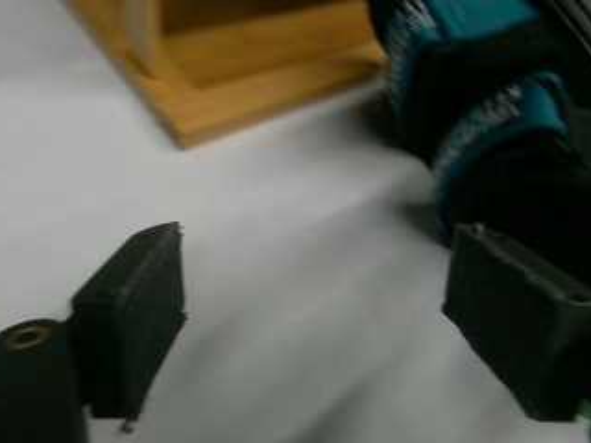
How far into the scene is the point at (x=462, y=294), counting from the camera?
92mm
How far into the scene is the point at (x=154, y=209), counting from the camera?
143mm
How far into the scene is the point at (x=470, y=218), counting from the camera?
138mm
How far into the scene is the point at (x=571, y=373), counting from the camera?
69mm
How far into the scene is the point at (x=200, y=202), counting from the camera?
149mm
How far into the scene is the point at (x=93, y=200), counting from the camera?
141mm
